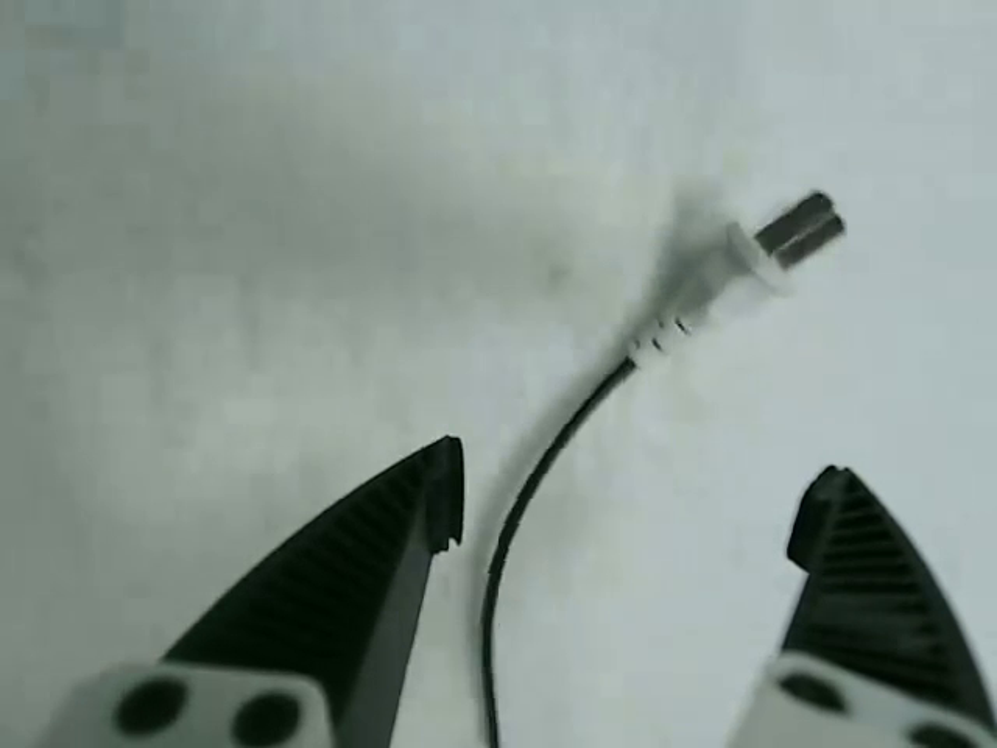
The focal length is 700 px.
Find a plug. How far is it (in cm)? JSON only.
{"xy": [745, 271], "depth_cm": 16.2}
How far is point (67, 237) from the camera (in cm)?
16.3
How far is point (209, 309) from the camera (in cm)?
16.9
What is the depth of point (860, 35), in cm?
15.7
